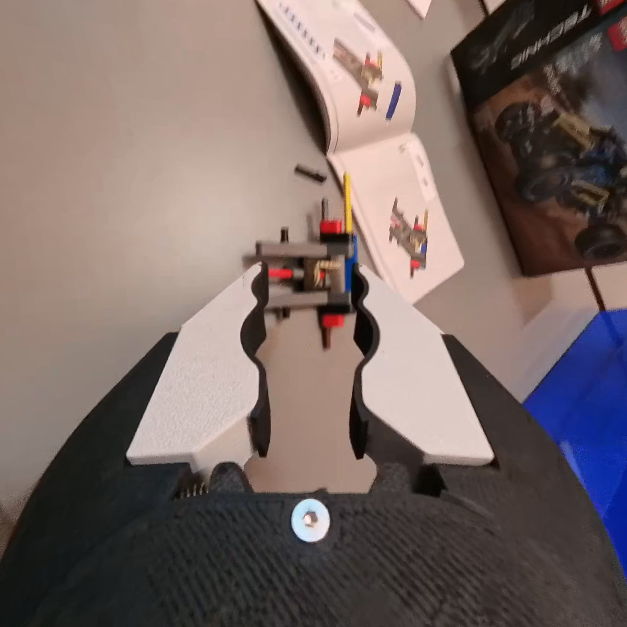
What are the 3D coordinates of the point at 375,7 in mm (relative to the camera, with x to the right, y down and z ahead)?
(57, -281, 280)

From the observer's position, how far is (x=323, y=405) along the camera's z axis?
22.5 centimetres

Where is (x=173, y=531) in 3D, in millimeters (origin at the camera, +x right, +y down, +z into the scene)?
(-21, 32, 50)

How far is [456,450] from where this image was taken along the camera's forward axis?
0.065 meters

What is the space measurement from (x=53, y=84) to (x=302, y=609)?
235 mm

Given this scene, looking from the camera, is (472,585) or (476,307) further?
(476,307)

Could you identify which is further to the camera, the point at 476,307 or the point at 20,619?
the point at 476,307

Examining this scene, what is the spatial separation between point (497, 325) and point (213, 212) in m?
0.290

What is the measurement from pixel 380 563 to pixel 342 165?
0.809ft

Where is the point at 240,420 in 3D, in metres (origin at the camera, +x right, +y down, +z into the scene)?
(-0.016, 0.022, 0.070)

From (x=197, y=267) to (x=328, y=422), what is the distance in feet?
0.436

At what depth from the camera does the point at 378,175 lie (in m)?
0.261

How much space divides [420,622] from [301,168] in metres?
0.233

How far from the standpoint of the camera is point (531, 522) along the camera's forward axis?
5.6 centimetres

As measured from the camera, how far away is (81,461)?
0.062m

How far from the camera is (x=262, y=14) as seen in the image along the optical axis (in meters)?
0.222

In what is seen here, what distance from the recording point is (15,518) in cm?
14.4

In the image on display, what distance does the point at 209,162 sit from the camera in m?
0.196

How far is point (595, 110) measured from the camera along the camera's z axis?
25.6 cm

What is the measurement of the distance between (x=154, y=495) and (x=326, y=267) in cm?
17.2
